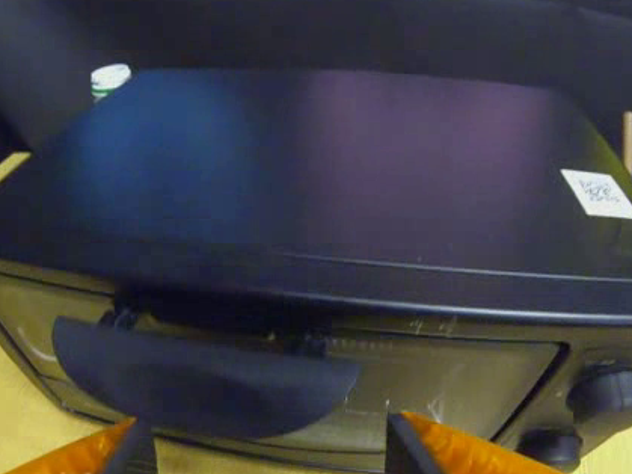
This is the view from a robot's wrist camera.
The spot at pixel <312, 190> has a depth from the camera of 197 millimeters.
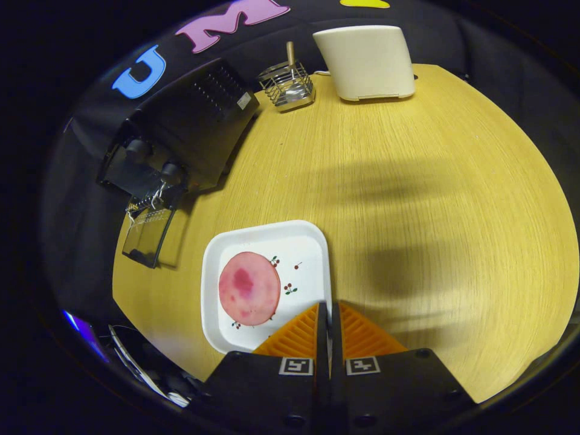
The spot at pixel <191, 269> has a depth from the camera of 261 millimeters.
